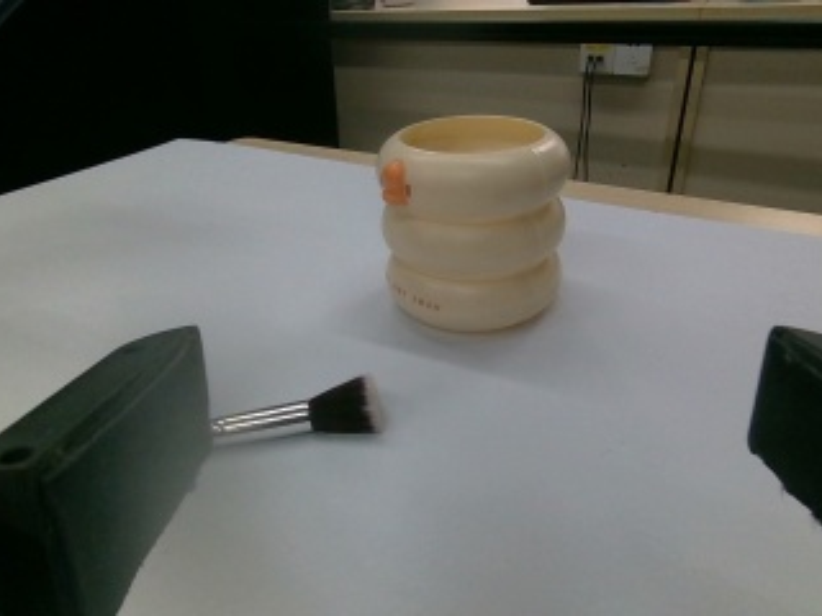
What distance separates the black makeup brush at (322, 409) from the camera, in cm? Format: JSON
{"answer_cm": 24.1}
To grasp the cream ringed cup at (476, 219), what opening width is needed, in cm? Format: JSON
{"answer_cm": 9.4}
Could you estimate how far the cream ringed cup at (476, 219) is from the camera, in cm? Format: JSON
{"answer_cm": 26.7}
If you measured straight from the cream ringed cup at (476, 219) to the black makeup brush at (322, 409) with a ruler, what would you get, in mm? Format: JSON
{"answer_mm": 113}
